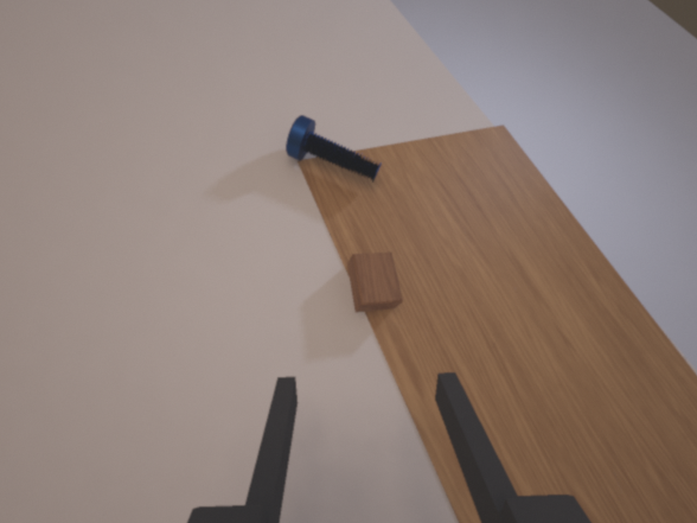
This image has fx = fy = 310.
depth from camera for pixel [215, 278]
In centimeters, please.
22.8 centimeters, roughly.
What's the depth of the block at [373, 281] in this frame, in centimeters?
It's 23.1 centimeters away.
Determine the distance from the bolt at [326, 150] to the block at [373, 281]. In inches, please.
Roughly 5.1 inches.
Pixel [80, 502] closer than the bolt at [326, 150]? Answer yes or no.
yes
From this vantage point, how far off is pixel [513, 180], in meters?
I'd say 0.348 meters.
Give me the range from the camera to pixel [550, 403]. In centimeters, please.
It's 24.5 centimeters away.
